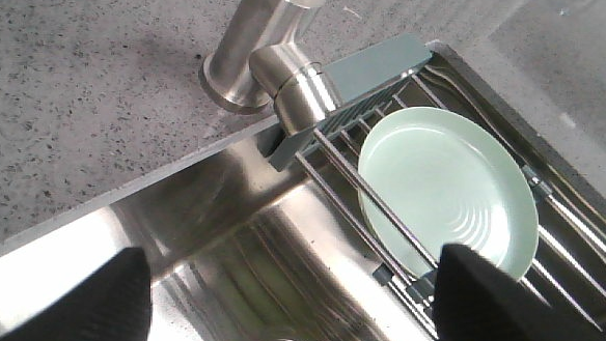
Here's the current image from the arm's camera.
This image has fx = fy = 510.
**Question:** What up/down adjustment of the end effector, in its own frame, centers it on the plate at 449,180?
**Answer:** Down: 0.134 m.

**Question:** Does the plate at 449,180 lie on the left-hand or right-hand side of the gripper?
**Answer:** Right.

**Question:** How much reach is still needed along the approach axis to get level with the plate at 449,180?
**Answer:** 0.345 m.

